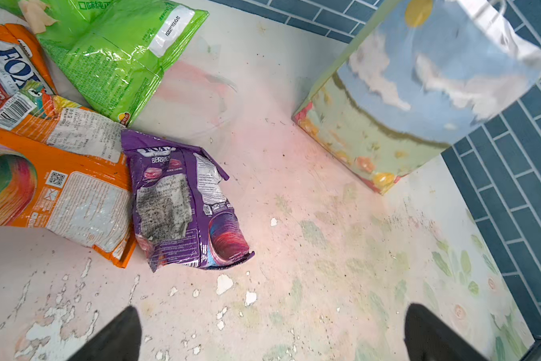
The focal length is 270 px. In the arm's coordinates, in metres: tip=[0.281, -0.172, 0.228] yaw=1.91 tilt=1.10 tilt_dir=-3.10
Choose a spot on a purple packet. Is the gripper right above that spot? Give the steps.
Purple packet: at (184, 218)
Where the gripper would land: (158, 325)
Offset right in the picture: about -0.003 m
Offset up in the picture: about 0.082 m
Picture right, in the arm's axes = (cos(yaw), sin(yaw)) = (cos(1.91), sin(1.91)) = (-0.333, 0.943)
Picture up, in the arm's axes = (-sin(yaw), cos(yaw)) = (-0.943, -0.333)
Move = offset right * picture right + offset up * picture up = -0.003 * (-0.333, 0.943) + 0.082 * (-0.943, -0.333) = (-0.076, -0.030) m
Goal = tip + move = (0.281, -0.172) + (-0.076, -0.030) = (0.205, -0.202) m
Length of the move = sqrt((-0.076)^2 + (-0.030)^2) = 0.082 m
Lined up (within 0.02 m)? 0.082 >= 0.02, so no
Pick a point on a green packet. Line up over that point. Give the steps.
Green packet: at (115, 65)
Where the gripper would land: (158, 325)
Offset right in the picture: about -0.100 m
Offset up in the picture: about 0.215 m
Picture right, in the arm's axes = (cos(yaw), sin(yaw)) = (cos(1.91), sin(1.91)) = (-0.333, 0.943)
Picture up, in the arm's axes = (-sin(yaw), cos(yaw)) = (-0.943, -0.333)
Move = offset right * picture right + offset up * picture up = -0.100 * (-0.333, 0.943) + 0.215 * (-0.943, -0.333) = (-0.169, -0.166) m
Goal = tip + move = (0.281, -0.172) + (-0.169, -0.166) = (0.112, -0.338) m
Length of the move = sqrt((-0.169)^2 + (-0.166)^2) = 0.237 m
Already lined up (within 0.02 m)? 0.237 >= 0.02, so no
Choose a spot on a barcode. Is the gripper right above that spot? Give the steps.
Barcode: at (19, 105)
Where the gripper would land: (158, 325)
Offset right in the picture: about -0.158 m
Offset up in the picture: about 0.153 m
Picture right, in the arm's axes = (cos(yaw), sin(yaw)) = (cos(1.91), sin(1.91)) = (-0.333, 0.943)
Picture up, in the arm's axes = (-sin(yaw), cos(yaw)) = (-0.943, -0.333)
Move = offset right * picture right + offset up * picture up = -0.158 * (-0.333, 0.943) + 0.153 * (-0.943, -0.333) = (-0.092, -0.200) m
Goal = tip + move = (0.281, -0.172) + (-0.092, -0.200) = (0.189, -0.372) m
Length of the move = sqrt((-0.092)^2 + (-0.200)^2) = 0.220 m
Lined up (within 0.02 m)? 0.220 >= 0.02, so no
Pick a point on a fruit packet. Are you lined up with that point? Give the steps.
Fruit packet: at (45, 175)
Where the gripper would land: (158, 325)
Offset right in the picture: about -0.119 m
Offset up in the picture: about 0.098 m
Picture right, in the arm's axes = (cos(yaw), sin(yaw)) = (cos(1.91), sin(1.91)) = (-0.333, 0.943)
Picture up, in the arm's axes = (-sin(yaw), cos(yaw)) = (-0.943, -0.333)
Move = offset right * picture right + offset up * picture up = -0.119 * (-0.333, 0.943) + 0.098 * (-0.943, -0.333) = (-0.053, -0.145) m
Goal = tip + move = (0.281, -0.172) + (-0.053, -0.145) = (0.228, -0.317) m
Length of the move = sqrt((-0.053)^2 + (-0.145)^2) = 0.154 m
Lined up (within 0.02 m)? 0.154 >= 0.02, so no
